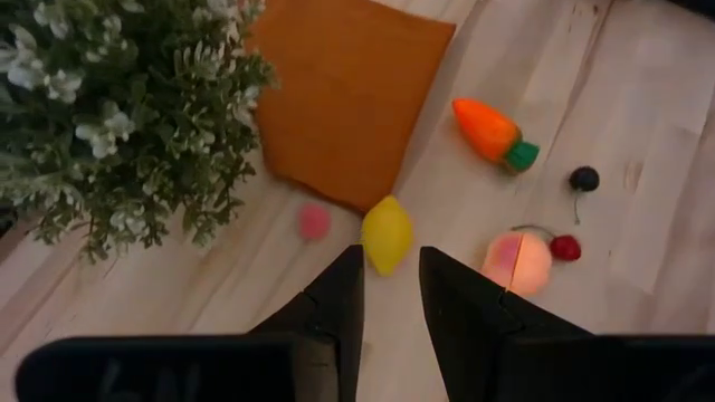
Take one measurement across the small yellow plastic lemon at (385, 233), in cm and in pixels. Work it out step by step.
True span ≈ 4.7 cm
Opposite edges: (367, 213), (405, 256)
Span in the image = sqrt((405 - 367)^2 + (256 - 213)^2) = 57 px
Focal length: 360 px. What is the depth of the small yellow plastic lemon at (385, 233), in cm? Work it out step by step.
Depth = focal length * true span / span in the image = 360 * 4.7 / 57 = 29.7 cm
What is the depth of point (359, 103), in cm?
35.5
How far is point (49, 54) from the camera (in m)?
0.128
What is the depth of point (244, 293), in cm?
30.4
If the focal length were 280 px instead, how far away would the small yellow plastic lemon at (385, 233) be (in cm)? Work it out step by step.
Depth = focal length * true span / span in the image = 280 * 4.7 / 57 = 23.1 cm
